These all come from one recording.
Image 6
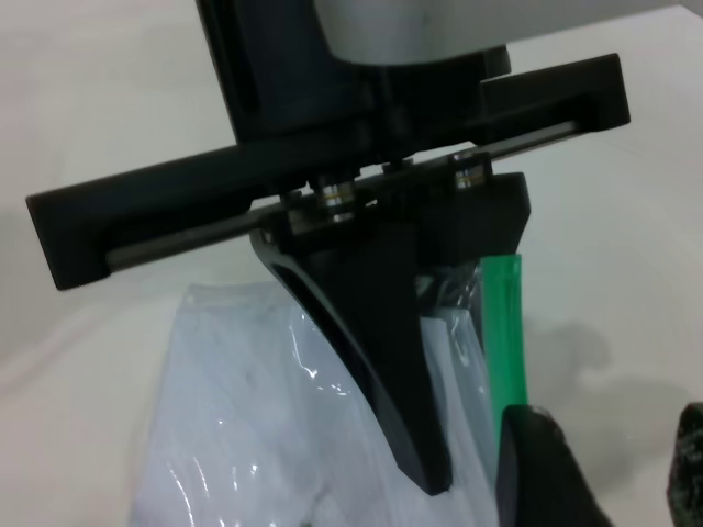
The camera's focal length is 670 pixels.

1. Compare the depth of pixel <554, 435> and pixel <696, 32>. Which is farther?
Pixel <696, 32>
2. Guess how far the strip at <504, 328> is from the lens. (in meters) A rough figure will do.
0.12 meters
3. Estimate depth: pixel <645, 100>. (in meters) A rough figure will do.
0.38 meters
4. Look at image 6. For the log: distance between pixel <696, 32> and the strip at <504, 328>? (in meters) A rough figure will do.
0.36 meters
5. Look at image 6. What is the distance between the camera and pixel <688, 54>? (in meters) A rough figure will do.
0.39 meters
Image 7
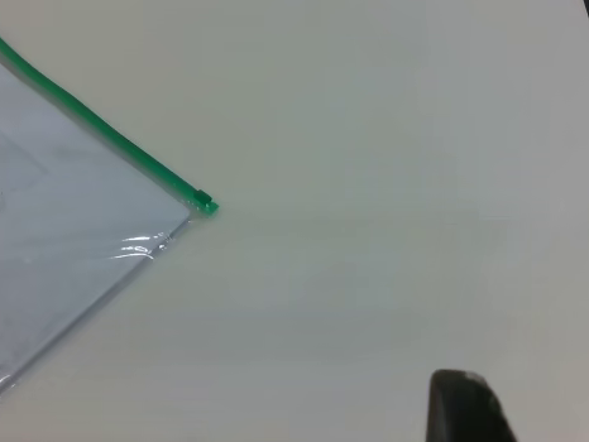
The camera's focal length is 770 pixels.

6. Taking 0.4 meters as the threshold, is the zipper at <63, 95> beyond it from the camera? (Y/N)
Y
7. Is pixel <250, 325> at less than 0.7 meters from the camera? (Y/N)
Y
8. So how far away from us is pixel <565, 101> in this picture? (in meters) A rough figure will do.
0.60 meters
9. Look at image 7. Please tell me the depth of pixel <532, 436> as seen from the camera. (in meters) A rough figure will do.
0.47 meters
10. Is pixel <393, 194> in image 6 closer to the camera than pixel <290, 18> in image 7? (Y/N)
Y
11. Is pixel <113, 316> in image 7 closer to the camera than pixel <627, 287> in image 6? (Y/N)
N
